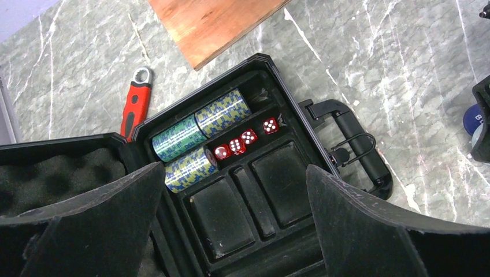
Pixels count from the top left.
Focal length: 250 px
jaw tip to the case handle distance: 8.5 inches
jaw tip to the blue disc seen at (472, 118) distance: 12.5 inches
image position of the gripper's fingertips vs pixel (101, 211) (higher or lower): higher
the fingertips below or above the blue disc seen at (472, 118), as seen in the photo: below
